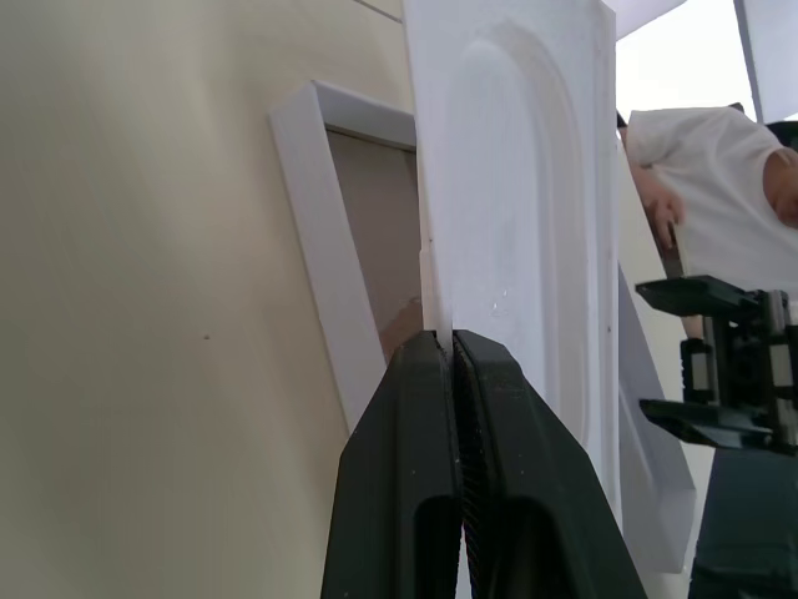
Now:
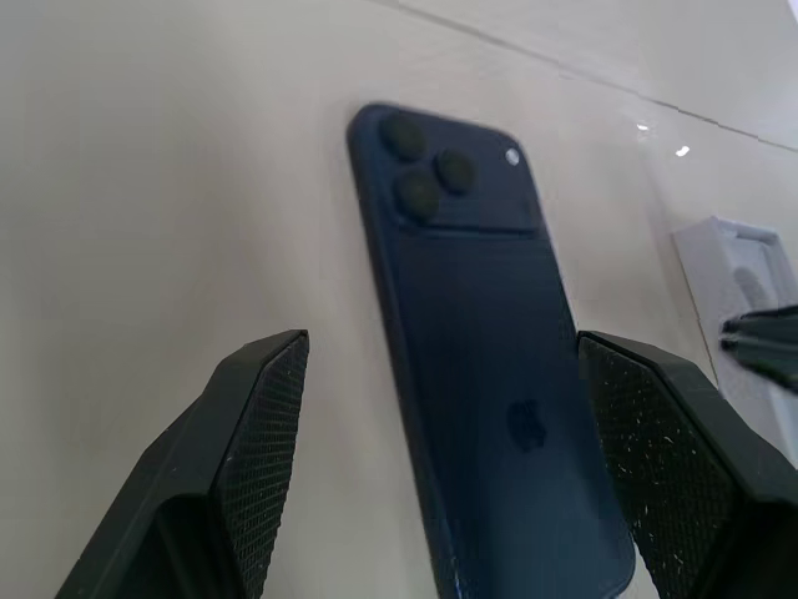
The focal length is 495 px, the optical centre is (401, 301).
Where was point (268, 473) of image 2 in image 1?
on the gripper
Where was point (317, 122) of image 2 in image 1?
out of view
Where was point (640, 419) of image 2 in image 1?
on the gripper
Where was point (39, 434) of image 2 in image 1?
out of view
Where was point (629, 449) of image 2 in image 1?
on the gripper
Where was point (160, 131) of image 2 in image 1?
out of view
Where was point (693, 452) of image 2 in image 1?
on the gripper
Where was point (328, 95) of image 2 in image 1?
out of view
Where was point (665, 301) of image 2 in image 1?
[298, 281]
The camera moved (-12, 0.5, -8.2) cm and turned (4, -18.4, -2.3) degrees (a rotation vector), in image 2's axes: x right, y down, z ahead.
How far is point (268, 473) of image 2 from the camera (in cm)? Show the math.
In image 1: it moves with the camera, so can't triangulate
Depth ~ 7.5 cm
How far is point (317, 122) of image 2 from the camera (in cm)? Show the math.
In image 1: out of view, so can't triangulate
Depth ~ 16.4 cm
